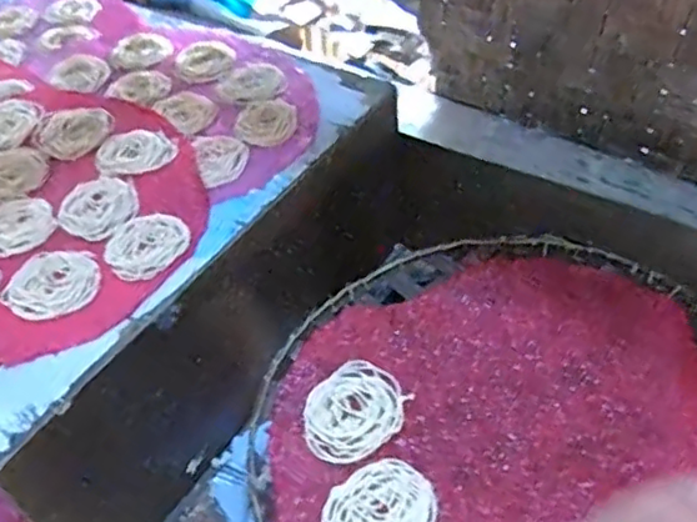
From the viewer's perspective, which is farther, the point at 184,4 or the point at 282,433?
the point at 184,4

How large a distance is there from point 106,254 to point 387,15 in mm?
749

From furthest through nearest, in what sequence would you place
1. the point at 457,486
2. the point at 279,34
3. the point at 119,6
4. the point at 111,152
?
1. the point at 279,34
2. the point at 119,6
3. the point at 111,152
4. the point at 457,486

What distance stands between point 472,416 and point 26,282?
1.216 feet

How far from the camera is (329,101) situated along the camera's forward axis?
2.396ft

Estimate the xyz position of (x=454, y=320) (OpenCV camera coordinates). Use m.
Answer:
(0.085, 0.048, 0.569)

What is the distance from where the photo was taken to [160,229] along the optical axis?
0.608 metres

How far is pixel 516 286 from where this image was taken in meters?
0.587

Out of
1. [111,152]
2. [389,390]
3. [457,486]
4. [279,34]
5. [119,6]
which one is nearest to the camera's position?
[457,486]

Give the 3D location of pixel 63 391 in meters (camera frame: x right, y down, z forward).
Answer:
(-0.205, 0.094, 0.505)

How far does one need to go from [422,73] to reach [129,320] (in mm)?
648

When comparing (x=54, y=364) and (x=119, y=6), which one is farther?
(x=119, y=6)

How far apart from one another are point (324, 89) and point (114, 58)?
10.21 inches

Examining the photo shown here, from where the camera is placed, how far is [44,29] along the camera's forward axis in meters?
0.870

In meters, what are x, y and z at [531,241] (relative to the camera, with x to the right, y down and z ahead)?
(0.160, -0.017, 0.615)

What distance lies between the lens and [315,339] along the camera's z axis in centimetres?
55.3

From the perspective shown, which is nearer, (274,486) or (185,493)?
(274,486)

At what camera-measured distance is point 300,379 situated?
20.86 inches

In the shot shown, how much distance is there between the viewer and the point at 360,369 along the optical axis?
1.753ft

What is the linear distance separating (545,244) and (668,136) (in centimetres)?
30.9

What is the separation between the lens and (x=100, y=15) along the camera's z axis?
2.948 ft

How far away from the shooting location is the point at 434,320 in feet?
1.864

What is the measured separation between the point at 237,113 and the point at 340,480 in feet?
1.322
